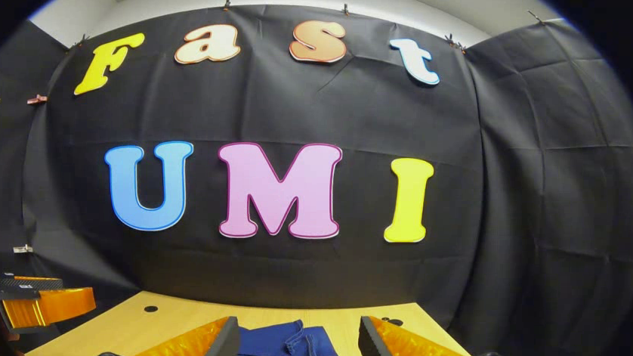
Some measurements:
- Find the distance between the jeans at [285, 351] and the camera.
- 43.3 centimeters
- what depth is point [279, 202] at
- 69.1 centimeters
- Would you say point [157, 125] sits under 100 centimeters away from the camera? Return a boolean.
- true
